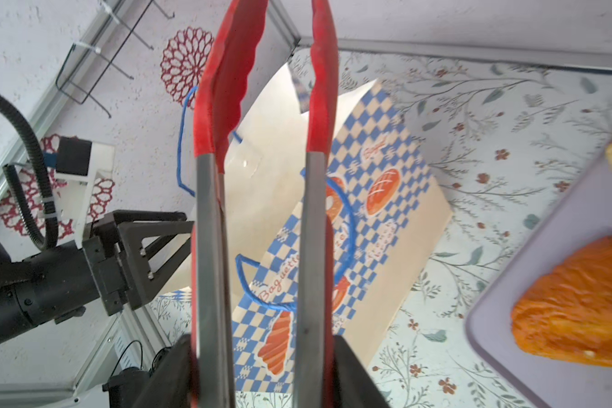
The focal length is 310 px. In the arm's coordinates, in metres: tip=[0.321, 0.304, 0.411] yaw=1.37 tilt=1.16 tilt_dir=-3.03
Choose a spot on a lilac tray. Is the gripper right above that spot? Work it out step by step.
Lilac tray: pixel (576, 393)
Spot straight below the gripper: (259, 352)
Gap right in the picture: about 0.109 m
Gap up in the picture: about -0.009 m
Picture right, in the arm's axes = (cos(yaw), sin(yaw)) = (cos(1.37), sin(1.37)) = (0.199, 0.980)
Picture up, in the arm's axes = (-sin(yaw), cos(yaw)) = (-0.980, 0.199)
Move = gap right * picture right + gap up * picture up = 0.109 * (0.199, 0.980) + (-0.009) * (-0.980, 0.199) = (0.031, 0.105) m
Target = tip + move = (0.321, 0.304) + (0.031, 0.105) = (0.352, 0.409) m
Length of the move = sqrt(0.031^2 + 0.105^2) = 0.109 m
Lined up (within 0.02 m)? 0.109 >= 0.02, so no
